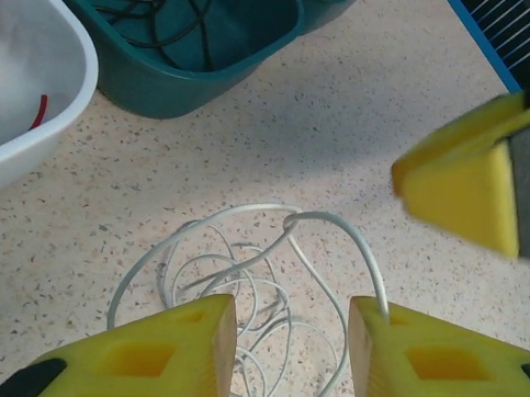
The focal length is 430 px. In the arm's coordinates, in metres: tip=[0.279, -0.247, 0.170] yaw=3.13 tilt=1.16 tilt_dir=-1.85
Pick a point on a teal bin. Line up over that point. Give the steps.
Teal bin: pixel (254, 19)
Where the gripper would land: (123, 390)
Offset right in the image ≈ 0.036 m
Offset up in the image ≈ 0.269 m
Image right, in the arm's axes = (cos(yaw), sin(yaw)) = (cos(3.13), sin(3.13)) = (-1.000, 0.012)
Image up, in the arm's axes = (-sin(yaw), cos(yaw)) = (-0.012, -1.000)
Move = offset right × image right + offset up × image up = 0.036 × (-1.000, 0.012) + 0.269 × (-0.012, -1.000) = (-0.039, -0.269) m
Goal = tip + move = (0.279, -0.247) + (-0.039, -0.269) = (0.240, -0.516) m
Distance to move = √((-0.039)² + (-0.269)²) = 0.272 m
Lined up before the move (within 0.02 m)? 0.272 ≥ 0.02, so no
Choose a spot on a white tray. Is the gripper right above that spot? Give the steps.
White tray: pixel (43, 53)
Where the gripper would land: (123, 390)
Offset right in the image ≈ -0.087 m
Offset up in the image ≈ 0.154 m
Image right, in the arm's axes = (cos(yaw), sin(yaw)) = (cos(3.13), sin(3.13)) = (-1.000, 0.012)
Image up, in the arm's axes = (-sin(yaw), cos(yaw)) = (-0.012, -1.000)
Move = offset right × image right + offset up × image up = -0.087 × (-1.000, 0.012) + 0.154 × (-0.012, -1.000) = (0.085, -0.155) m
Goal = tip + move = (0.279, -0.247) + (0.085, -0.155) = (0.364, -0.402) m
Distance to move = √(0.085² + (-0.155)²) = 0.177 m
Lined up (within 0.02 m)? 0.177 ≥ 0.02, so no
